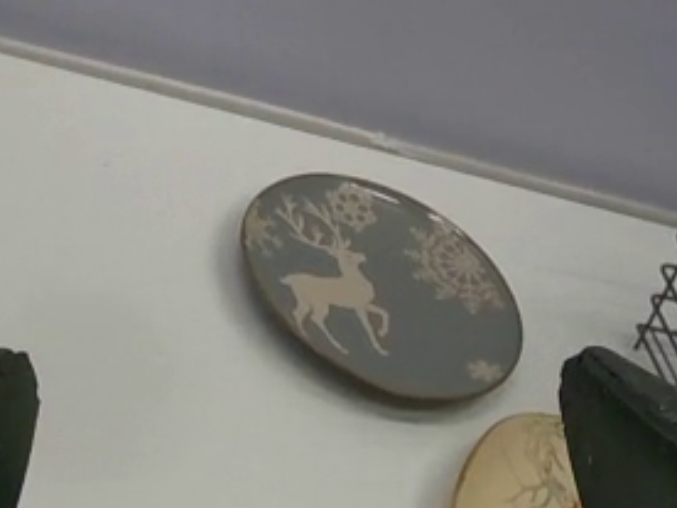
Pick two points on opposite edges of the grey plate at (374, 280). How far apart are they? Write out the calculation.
True size ≈ 21.1 cm
Edge pixels: (250, 204), (511, 370)
Size in pixels = √((511 - 250)² + (370 - 204)²) = 309 px
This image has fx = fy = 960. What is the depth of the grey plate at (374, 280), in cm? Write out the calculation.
Distance = focal length · true size / size in pixels = 960 · 21.1 / 309 = 65.6 cm
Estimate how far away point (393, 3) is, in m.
0.764
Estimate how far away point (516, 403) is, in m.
0.654
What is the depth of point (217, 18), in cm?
75.0
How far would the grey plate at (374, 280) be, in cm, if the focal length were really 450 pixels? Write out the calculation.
Distance = focal length · true size / size in pixels = 450 · 21.1 / 309 = 30.7 cm
